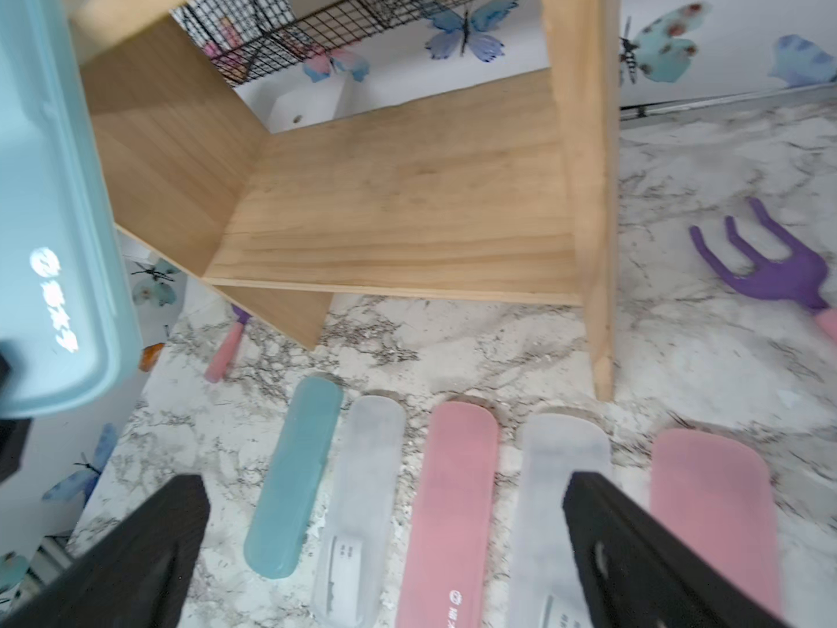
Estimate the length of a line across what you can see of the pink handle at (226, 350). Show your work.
Physical size ≈ 10.5 cm
Edge pixels: (210, 381), (242, 323)
Size in the image = √((242 - 210)² + (381 - 323)²) = 66 px
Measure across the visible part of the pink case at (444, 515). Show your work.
Physical size ≈ 7.7 cm
Edge pixels: (412, 513), (489, 520)
Size in the image = √((489 - 412)² + (520 - 513)²) = 77 px
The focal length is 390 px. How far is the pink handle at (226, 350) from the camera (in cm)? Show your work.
Distance from the camera = focal length · physical size / size in the image = 390 · 10.5 / 66 = 62.0 cm
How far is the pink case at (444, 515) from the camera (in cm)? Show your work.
Distance from the camera = focal length · physical size / size in the image = 390 · 7.7 / 77 = 39.0 cm
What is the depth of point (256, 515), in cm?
49.5
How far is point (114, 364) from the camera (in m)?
0.15
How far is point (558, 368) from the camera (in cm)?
42.1
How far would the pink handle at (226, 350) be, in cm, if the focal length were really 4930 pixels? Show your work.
Distance from the camera = focal length · physical size / size in the image = 4930 · 10.5 / 66 = 784.3 cm
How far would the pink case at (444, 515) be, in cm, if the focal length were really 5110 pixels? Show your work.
Distance from the camera = focal length · physical size / size in the image = 5110 · 7.7 / 77 = 511.0 cm
